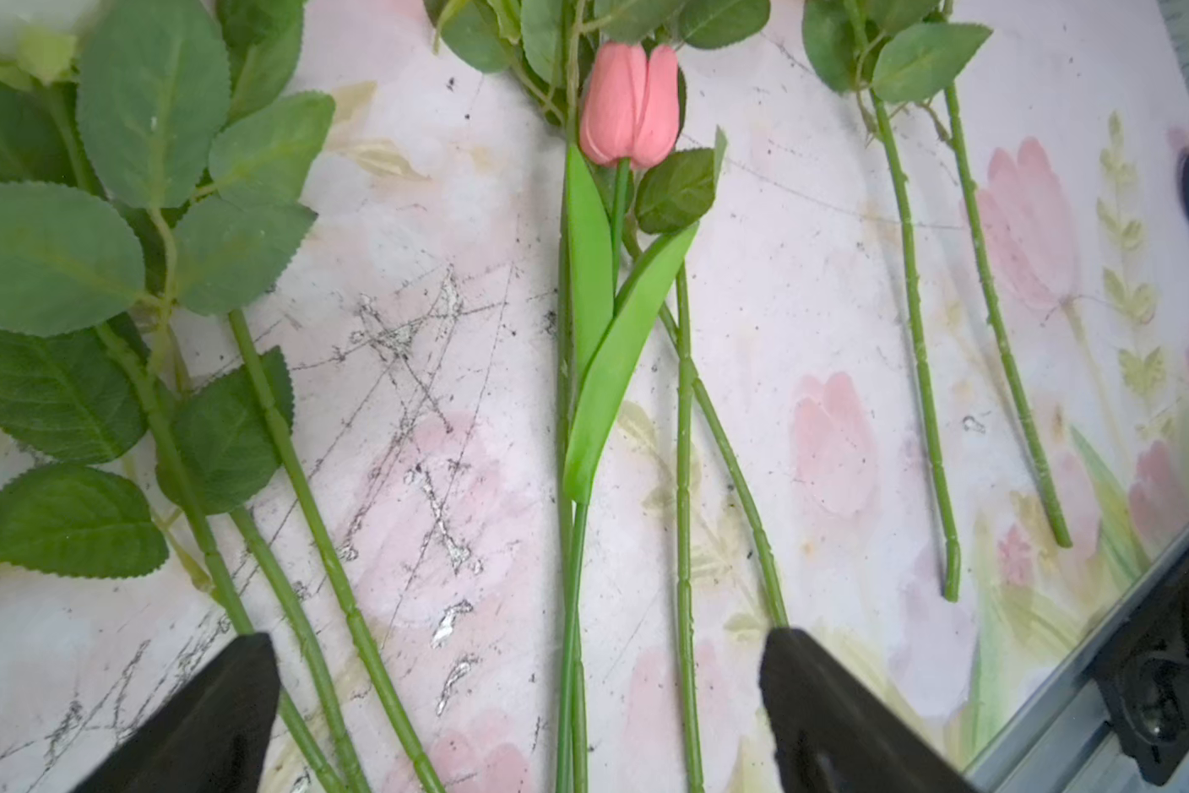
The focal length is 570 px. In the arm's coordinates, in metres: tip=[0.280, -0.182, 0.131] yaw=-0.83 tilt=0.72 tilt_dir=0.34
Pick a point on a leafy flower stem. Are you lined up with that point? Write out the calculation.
Leafy flower stem: at (279, 431)
Where the gripper would land if lowered straight down: (413, 554)
Offset right in the picture ≈ -0.046 m
Offset up in the picture ≈ 0.040 m
Picture right, in the arm's axes = (cos(yaw), sin(yaw)) = (cos(-0.83), sin(-0.83)) = (0.675, -0.738)
Picture up, in the arm's axes = (-sin(yaw), cos(yaw)) = (0.738, 0.675)
Move = offset right · picture right + offset up · picture up = -0.046 · (0.675, -0.738) + 0.040 · (0.738, 0.675) = (-0.002, 0.061) m
New position = tip + move = (0.280, -0.182) + (-0.002, 0.061) = (0.278, -0.121) m
Length of the move = √((-0.002)² + 0.061²) = 0.061 m
Lined up (within 0.02 m)? 0.061 ≥ 0.02, so no
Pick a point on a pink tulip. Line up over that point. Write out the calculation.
Pink tulip: at (633, 111)
Where the gripper would land if lowered straight down: (413, 554)
Offset right in the picture ≈ 0.066 m
Offset up in the picture ≈ 0.147 m
Picture right, in the arm's axes = (cos(yaw), sin(yaw)) = (cos(-0.83), sin(-0.83)) = (0.675, -0.738)
Picture up, in the arm's axes = (-sin(yaw), cos(yaw)) = (0.738, 0.675)
Move = offset right · picture right + offset up · picture up = 0.066 · (0.675, -0.738) + 0.147 · (0.738, 0.675) = (0.153, 0.051) m
New position = tip + move = (0.280, -0.182) + (0.153, 0.051) = (0.433, -0.131) m
Length of the move = √(0.153² + 0.051²) = 0.161 m
Lined up before moving (within 0.02 m)? 0.161 ≥ 0.02, so no
